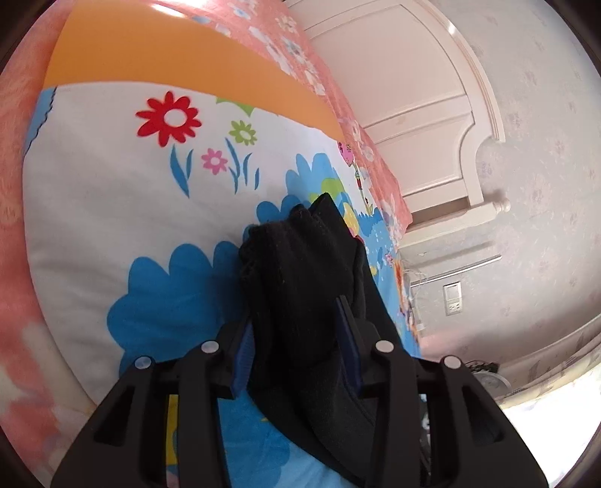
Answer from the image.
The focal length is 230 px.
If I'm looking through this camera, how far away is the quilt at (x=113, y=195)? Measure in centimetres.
7.3 cm
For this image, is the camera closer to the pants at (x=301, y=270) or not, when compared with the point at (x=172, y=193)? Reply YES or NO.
NO
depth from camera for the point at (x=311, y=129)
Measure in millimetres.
294 mm
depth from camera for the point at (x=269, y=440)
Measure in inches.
4.1 in
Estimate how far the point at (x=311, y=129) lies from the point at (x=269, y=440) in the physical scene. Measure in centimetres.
34.1 cm
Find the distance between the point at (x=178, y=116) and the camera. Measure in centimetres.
10.8 cm
